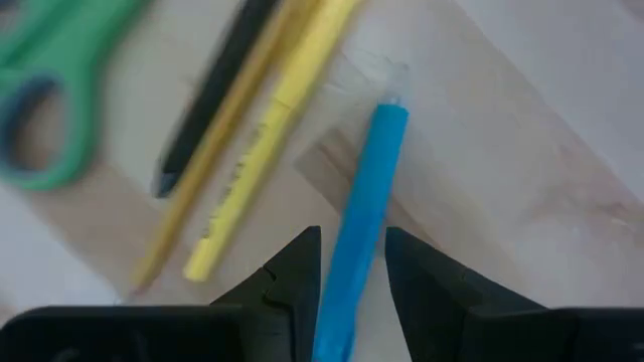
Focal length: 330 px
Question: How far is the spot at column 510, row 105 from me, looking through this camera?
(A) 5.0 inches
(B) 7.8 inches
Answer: (A)

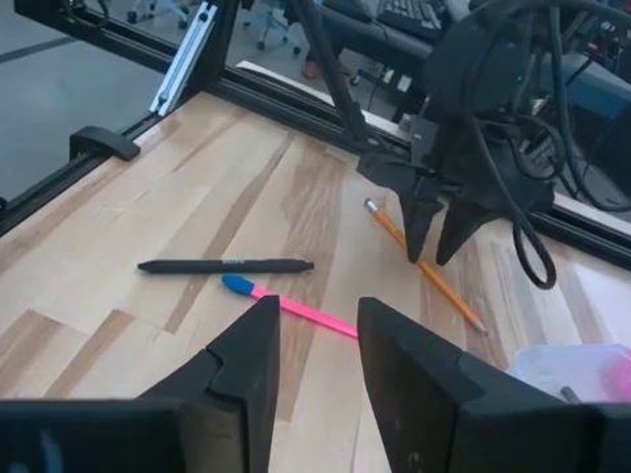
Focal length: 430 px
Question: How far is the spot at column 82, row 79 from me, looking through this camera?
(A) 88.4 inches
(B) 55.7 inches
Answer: (A)

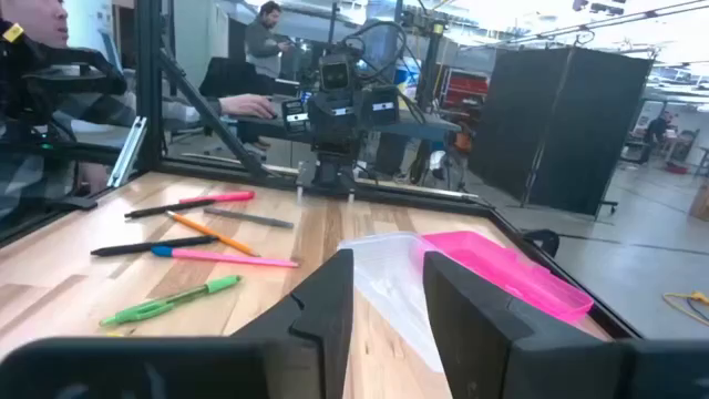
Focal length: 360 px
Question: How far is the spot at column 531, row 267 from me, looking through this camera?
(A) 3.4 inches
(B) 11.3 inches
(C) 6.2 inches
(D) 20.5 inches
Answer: (D)

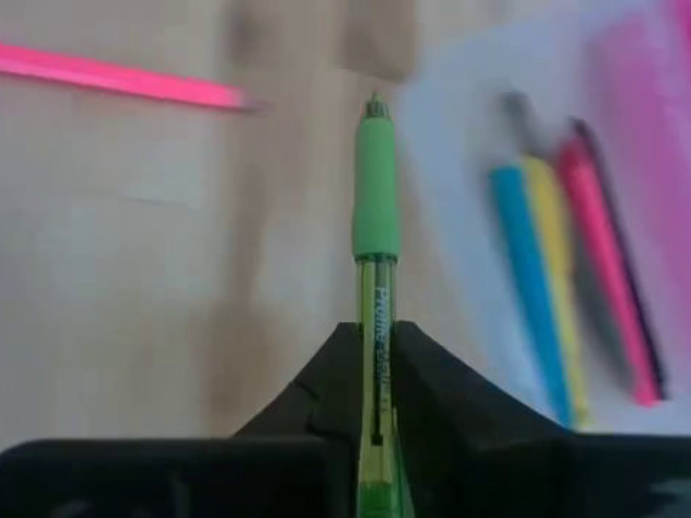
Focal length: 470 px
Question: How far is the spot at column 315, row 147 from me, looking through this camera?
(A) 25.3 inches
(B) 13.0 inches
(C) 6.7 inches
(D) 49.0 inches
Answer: (C)

